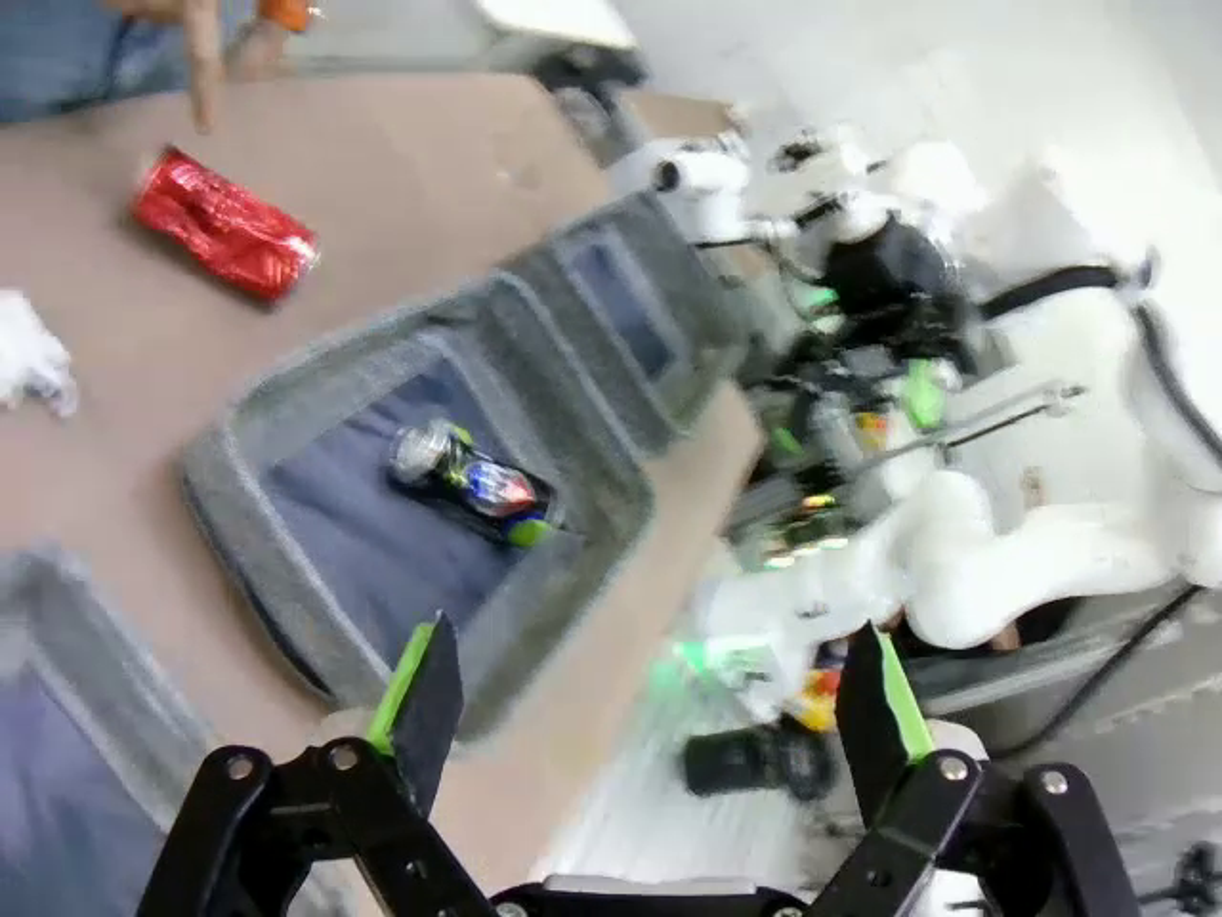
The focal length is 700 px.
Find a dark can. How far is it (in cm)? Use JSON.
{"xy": [440, 467], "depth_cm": 42.7}
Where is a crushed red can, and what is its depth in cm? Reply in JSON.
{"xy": [260, 249], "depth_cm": 37.6}
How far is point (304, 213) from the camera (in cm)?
46.5
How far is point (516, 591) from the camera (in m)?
0.49
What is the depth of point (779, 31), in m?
2.93
